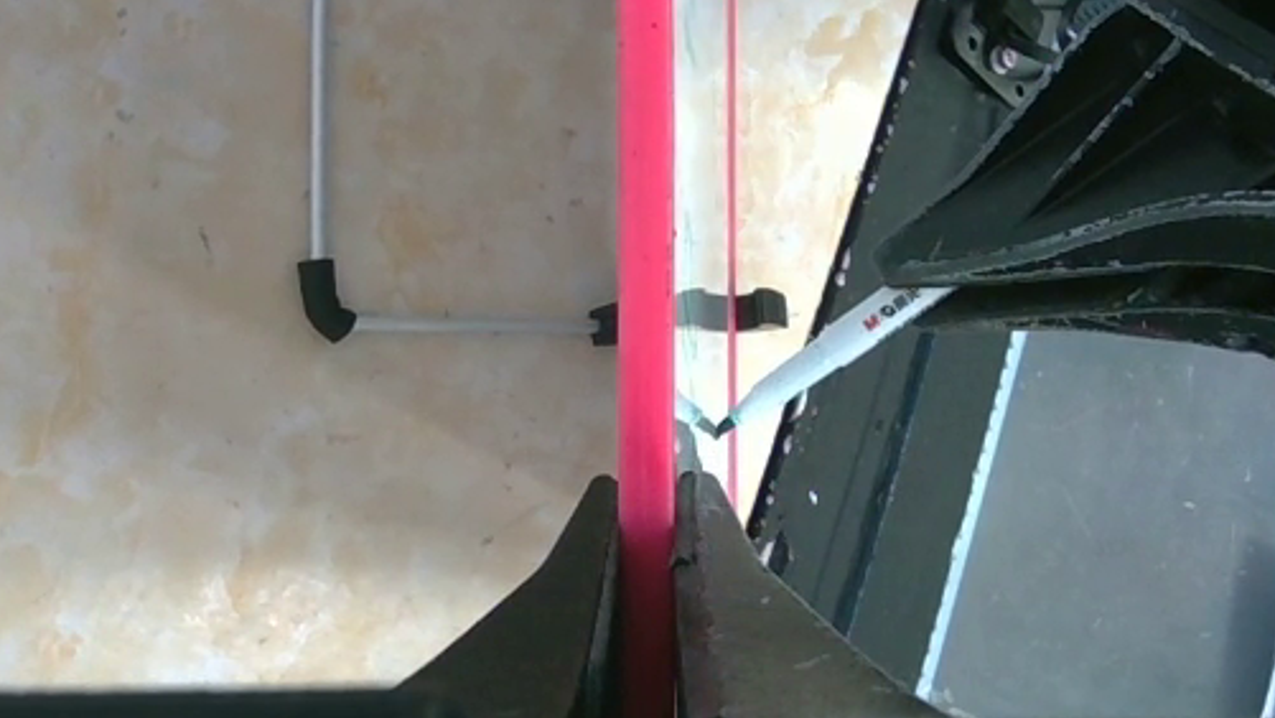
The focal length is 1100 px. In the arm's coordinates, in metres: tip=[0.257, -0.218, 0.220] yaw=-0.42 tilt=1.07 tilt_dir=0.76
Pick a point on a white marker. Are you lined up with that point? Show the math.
White marker: pixel (894, 306)
Going straight down, the gripper lands at: (245, 466)
Error right in the picture ≈ 0.108 m
Error up in the picture ≈ 0.041 m
Picture right, in the arm's axes = (cos(yaw), sin(yaw)) = (cos(-0.42), sin(-0.42)) = (0.913, -0.408)
Picture up, in the arm's axes = (-sin(yaw), cos(yaw)) = (0.408, 0.913)
Move = error right × picture right + error up × picture up = 0.108 × (0.913, -0.408) + 0.041 × (0.408, 0.913) = (0.115, -0.007) m
Target = tip + move = (0.257, -0.218) + (0.115, -0.007) = (0.372, -0.225) m
Length of the move = √(0.115² + (-0.007)²) = 0.115 m
Lined up (within 0.02 m)? 0.115 ≥ 0.02, so no
